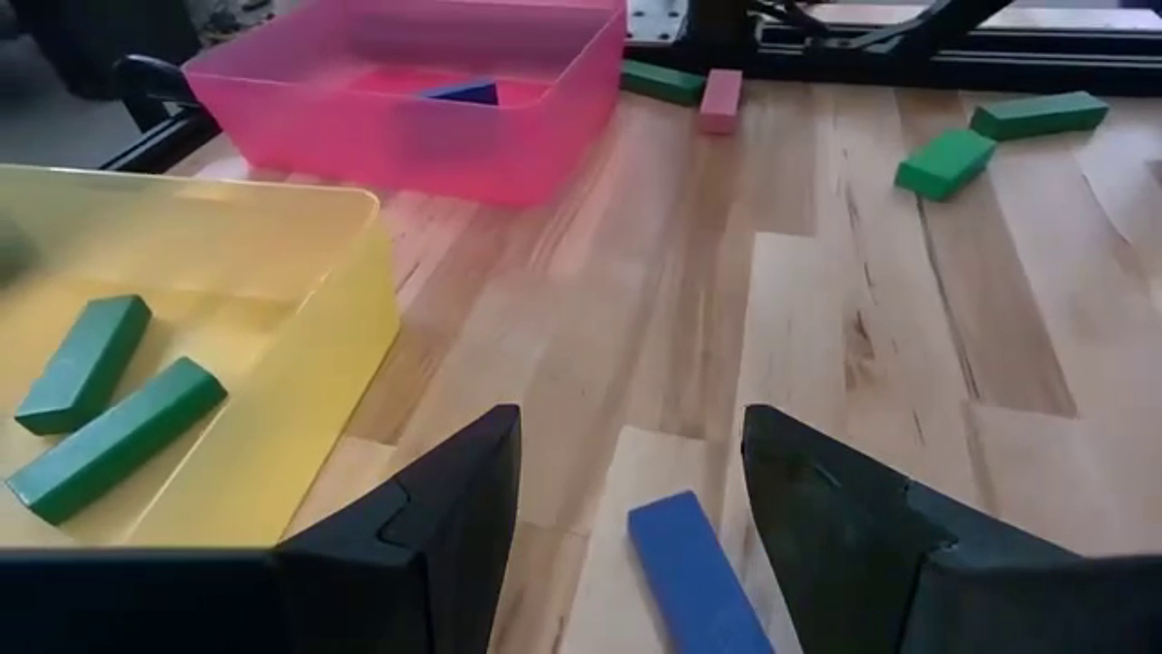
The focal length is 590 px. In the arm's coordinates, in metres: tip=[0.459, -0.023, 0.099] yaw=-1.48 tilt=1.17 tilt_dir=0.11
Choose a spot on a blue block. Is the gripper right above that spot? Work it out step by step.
Blue block: at (709, 614)
Where the gripper would land: (640, 647)
Error right in the image ~ 0.021 m
Error up in the image ~ 0.003 m
Image right, in the arm's axes = (cos(yaw), sin(yaw)) = (cos(-1.48), sin(-1.48)) = (0.091, -0.996)
Image up, in the arm's axes = (-sin(yaw), cos(yaw)) = (0.996, 0.091)
Move = error right * image right + error up * image up = 0.021 * (0.091, -0.996) + 0.003 * (0.996, 0.091) = (0.005, -0.021) m
New position = tip + move = (0.459, -0.023) + (0.005, -0.021) = (0.464, -0.044) m
Distance to move = sqrt(0.005**2 + (-0.021)**2) = 0.022 m
Lined up (within 0.02 m)? 0.022 >= 0.02, so no
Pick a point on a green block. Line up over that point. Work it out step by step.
Green block: at (102, 453)
Where the gripper would land: (640, 647)
Error right in the image ~ -0.205 m
Error up in the image ~ 0.067 m
Image right, in the arm's axes = (cos(yaw), sin(yaw)) = (cos(-1.48), sin(-1.48)) = (0.091, -0.996)
Image up, in the arm's axes = (-sin(yaw), cos(yaw)) = (0.996, 0.091)
Move = error right * image right + error up * image up = -0.205 * (0.091, -0.996) + 0.067 * (0.996, 0.091) = (0.048, 0.210) m
New position = tip + move = (0.459, -0.023) + (0.048, 0.210) = (0.507, 0.187) m
Distance to move = sqrt(0.048**2 + 0.210**2) = 0.215 m
Lined up before moving (within 0.02 m)? 0.215 >= 0.02, so no
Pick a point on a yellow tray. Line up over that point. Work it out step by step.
Yellow tray: at (251, 260)
Where the gripper would land: (640, 647)
Error right in the image ~ -0.183 m
Error up in the image ~ 0.173 m
Image right, in the arm's axes = (cos(yaw), sin(yaw)) = (cos(-1.48), sin(-1.48)) = (0.091, -0.996)
Image up, in the arm's axes = (-sin(yaw), cos(yaw)) = (0.996, 0.091)
Move = error right * image right + error up * image up = -0.183 * (0.091, -0.996) + 0.173 * (0.996, 0.091) = (0.156, 0.198) m
New position = tip + move = (0.459, -0.023) + (0.156, 0.198) = (0.615, 0.175) m
Distance to move = sqrt(0.156**2 + 0.198**2) = 0.252 m
Lined up before moving (within 0.02 m)? 0.252 >= 0.02, so no
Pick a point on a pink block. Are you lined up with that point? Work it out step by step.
Pink block: at (723, 84)
Where the gripper would land: (640, 647)
Error right in the image ~ 0.087 m
Error up in the image ~ 0.370 m
Image right, in the arm's axes = (cos(yaw), sin(yaw)) = (cos(-1.48), sin(-1.48)) = (0.091, -0.996)
Image up, in the arm's axes = (-sin(yaw), cos(yaw)) = (0.996, 0.091)
Move = error right * image right + error up * image up = 0.087 * (0.091, -0.996) + 0.370 * (0.996, 0.091) = (0.376, -0.053) m
New position = tip + move = (0.459, -0.023) + (0.376, -0.053) = (0.835, -0.076) m
Distance to move = sqrt(0.376**2 + (-0.053)**2) = 0.380 m
Lined up (within 0.02 m)? 0.380 >= 0.02, so no
